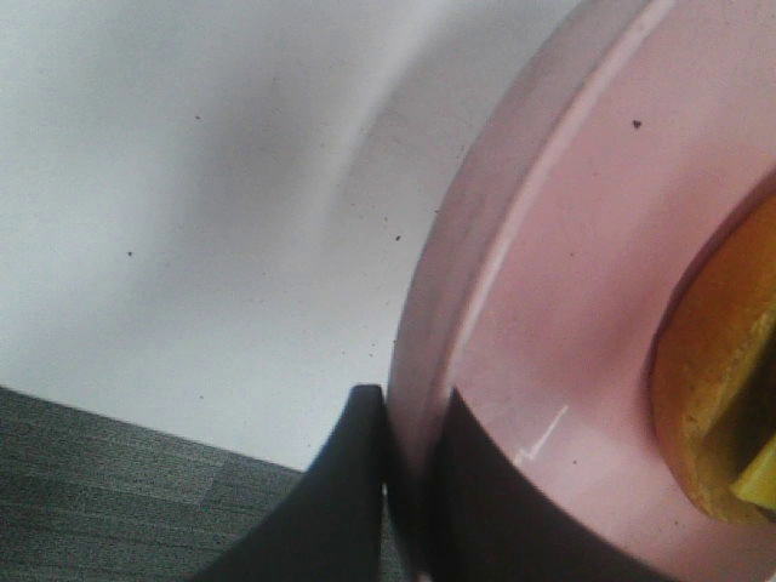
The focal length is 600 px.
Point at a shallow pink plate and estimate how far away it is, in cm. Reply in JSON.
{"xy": [571, 304], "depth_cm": 13.2}
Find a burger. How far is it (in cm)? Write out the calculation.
Position in the image: (725, 387)
Endpoints: (711, 251), (711, 517)
Span in the image = 517 - 251 = 266 px
Real span ≈ 6.6 cm
Distance = focal length · real span / span in the image = 600 · 6.6 / 266 = 14.9 cm
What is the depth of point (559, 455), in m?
0.14
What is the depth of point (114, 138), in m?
0.16
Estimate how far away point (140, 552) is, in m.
0.88
